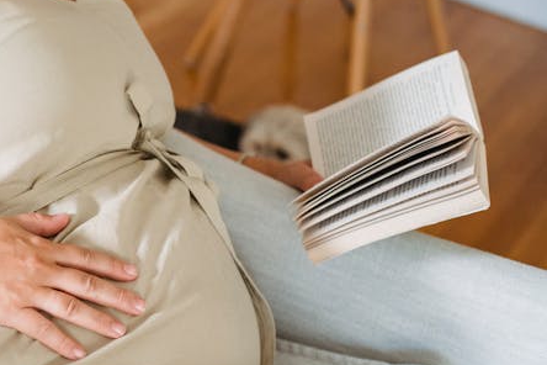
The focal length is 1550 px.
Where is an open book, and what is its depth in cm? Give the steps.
Pixel: (393, 159)
Edges: (304, 238), (472, 93)
Apparent size = √((472 - 304)² + (238 - 93)²) = 222 px
Physical size ≈ 20.1 cm
Depth = focal length · physical size / apparent size = 1550 · 20.1 / 222 = 140.3 cm
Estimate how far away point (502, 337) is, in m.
1.429
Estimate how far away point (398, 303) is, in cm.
147.5
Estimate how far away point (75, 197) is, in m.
1.401
